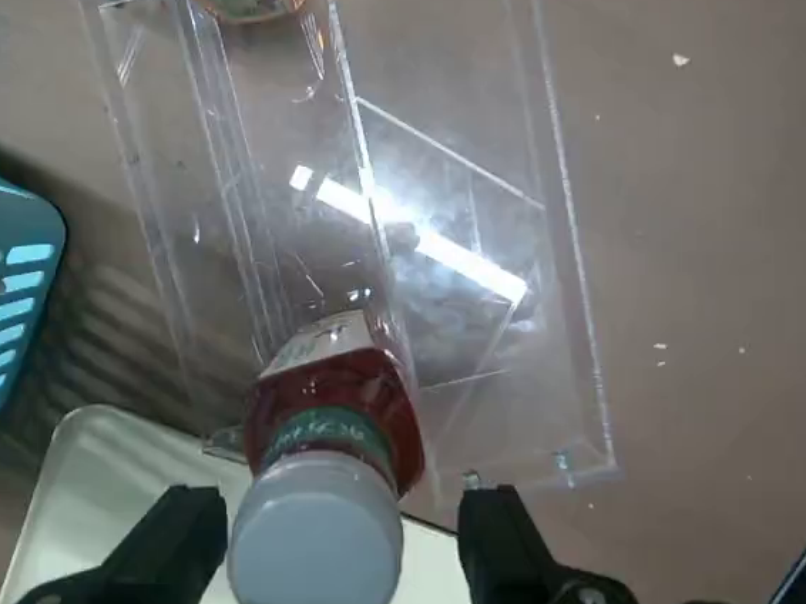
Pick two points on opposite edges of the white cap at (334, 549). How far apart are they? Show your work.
Physical size ≈ 3.8 cm
Endpoints: (234, 529), (400, 563)
Size in pixels = sqrt((400 - 234)^2 + (563 - 529)^2) = 169 px
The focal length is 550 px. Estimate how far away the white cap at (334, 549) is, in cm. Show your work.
Distance = focal length * physical size / size in pixels = 550 * 3.8 / 169 = 12.4 cm
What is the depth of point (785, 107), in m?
0.375
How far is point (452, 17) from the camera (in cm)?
36.3
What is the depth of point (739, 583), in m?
0.429
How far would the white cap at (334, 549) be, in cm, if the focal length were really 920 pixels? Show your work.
Distance = focal length * physical size / size in pixels = 920 * 3.8 / 169 = 20.7 cm
